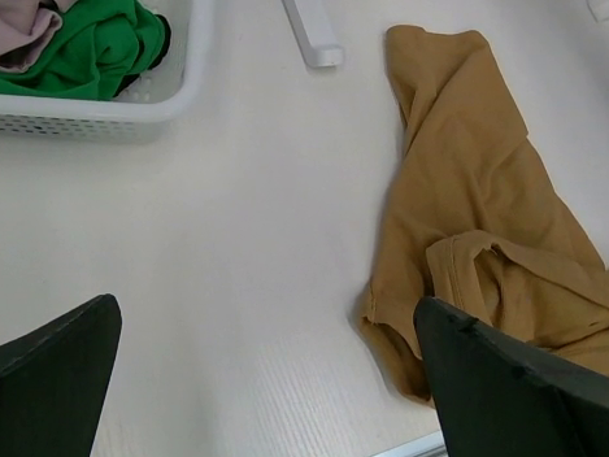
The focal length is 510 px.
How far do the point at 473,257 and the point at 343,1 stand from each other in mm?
307

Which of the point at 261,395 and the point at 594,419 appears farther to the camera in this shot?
the point at 261,395

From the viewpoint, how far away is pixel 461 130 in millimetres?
474

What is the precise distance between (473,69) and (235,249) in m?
0.294

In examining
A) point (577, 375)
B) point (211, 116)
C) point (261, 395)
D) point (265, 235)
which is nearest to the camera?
point (577, 375)

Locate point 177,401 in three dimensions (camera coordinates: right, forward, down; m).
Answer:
(-0.094, 0.364, 0.128)

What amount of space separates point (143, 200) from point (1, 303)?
131 millimetres

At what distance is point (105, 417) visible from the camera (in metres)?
0.351

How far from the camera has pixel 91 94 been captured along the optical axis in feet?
1.166

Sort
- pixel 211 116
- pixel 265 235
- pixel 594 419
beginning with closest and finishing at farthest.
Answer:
pixel 594 419 < pixel 265 235 < pixel 211 116

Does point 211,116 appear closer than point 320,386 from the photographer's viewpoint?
No

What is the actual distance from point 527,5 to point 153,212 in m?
0.470

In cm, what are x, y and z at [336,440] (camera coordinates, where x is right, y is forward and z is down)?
(2.4, 37.9, 16.1)

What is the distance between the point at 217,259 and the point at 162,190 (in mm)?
75

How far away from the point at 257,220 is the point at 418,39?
253mm

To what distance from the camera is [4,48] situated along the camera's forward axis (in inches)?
12.68

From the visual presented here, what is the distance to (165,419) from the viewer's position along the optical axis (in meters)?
0.359

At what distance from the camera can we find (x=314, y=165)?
45.5cm

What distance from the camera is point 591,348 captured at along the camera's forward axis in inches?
16.48

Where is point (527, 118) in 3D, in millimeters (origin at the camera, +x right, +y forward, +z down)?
(224, 523, -110)

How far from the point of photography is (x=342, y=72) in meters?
0.496

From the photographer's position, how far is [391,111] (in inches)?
19.36
